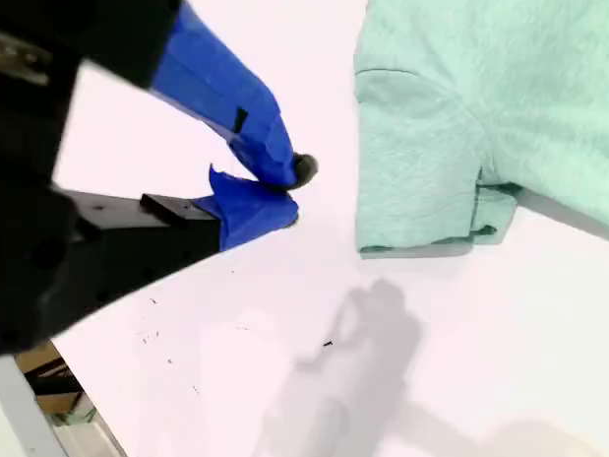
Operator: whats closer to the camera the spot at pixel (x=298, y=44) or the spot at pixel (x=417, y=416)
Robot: The spot at pixel (x=417, y=416).
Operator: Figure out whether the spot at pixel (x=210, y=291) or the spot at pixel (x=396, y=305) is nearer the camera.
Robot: The spot at pixel (x=396, y=305).
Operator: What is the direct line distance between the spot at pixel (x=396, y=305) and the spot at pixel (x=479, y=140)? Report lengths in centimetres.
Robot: 7.4 cm.
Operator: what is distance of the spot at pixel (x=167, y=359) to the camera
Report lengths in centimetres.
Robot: 24.7 cm.
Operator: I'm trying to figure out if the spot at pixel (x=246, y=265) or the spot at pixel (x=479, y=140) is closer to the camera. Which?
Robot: The spot at pixel (x=479, y=140).
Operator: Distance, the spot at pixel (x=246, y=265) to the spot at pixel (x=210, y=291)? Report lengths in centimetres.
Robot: 3.3 cm.
